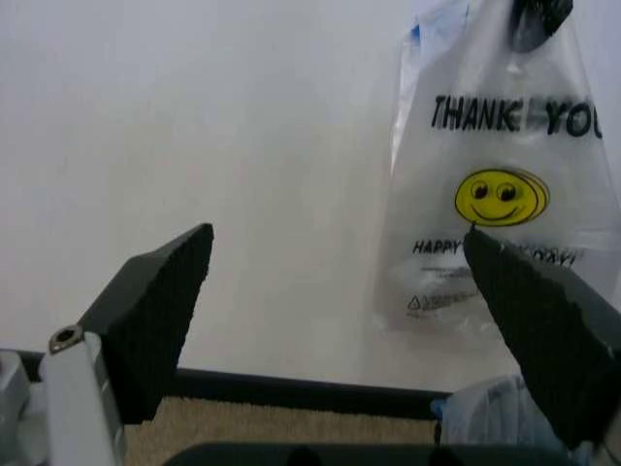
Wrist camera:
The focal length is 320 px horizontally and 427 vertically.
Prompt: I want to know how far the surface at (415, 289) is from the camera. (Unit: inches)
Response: I'd say 17.4 in.

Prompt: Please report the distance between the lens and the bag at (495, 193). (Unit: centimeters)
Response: Roughly 43.2 cm.

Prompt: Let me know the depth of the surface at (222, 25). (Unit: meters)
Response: 0.390 m.

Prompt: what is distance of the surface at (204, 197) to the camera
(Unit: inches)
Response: Depth: 18.2 in.

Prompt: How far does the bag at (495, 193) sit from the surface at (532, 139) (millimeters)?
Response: 65 mm or so.

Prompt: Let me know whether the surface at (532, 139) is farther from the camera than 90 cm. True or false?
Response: false

